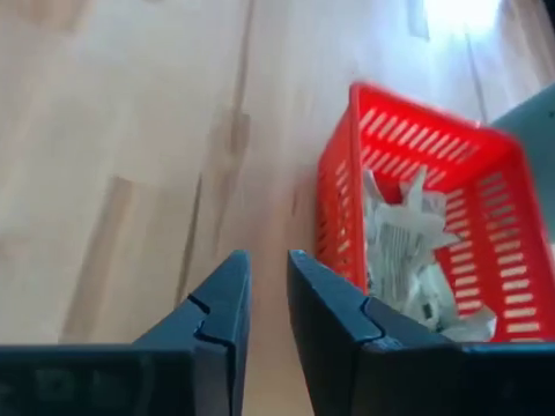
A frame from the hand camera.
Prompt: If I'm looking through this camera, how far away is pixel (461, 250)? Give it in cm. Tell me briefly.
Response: The camera is separated from pixel (461, 250) by 23.5 cm.

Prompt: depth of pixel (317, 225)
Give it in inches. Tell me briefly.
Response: Measured from the camera, pixel (317, 225) is 8.4 in away.

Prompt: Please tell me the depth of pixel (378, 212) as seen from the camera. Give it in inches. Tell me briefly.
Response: From the lens, pixel (378, 212) is about 8.0 in away.

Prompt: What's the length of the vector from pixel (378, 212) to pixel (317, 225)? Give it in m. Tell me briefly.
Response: A straight line from pixel (378, 212) to pixel (317, 225) would be 0.033 m long.

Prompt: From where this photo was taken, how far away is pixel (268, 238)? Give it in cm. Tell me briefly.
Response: Pixel (268, 238) has a depth from the camera of 20.2 cm.

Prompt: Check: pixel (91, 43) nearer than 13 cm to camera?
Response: Nope

